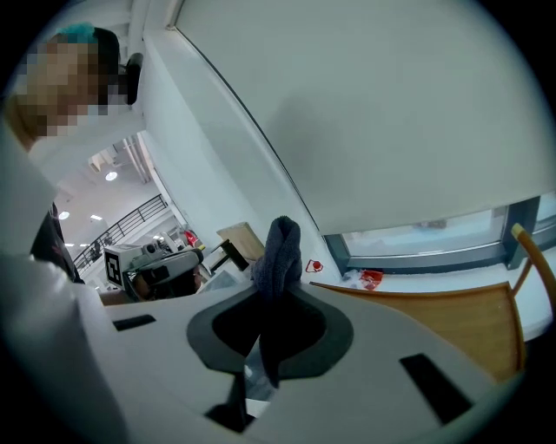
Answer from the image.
How far is the point at <351, 299> away from the cloth at <279, 252>, in cm? 5.7
What depth does the camera see the point at <324, 200> at, in cm? 48.2
Which is further off, the point at <179, 235> or the point at <371, 133>? point at <179, 235>
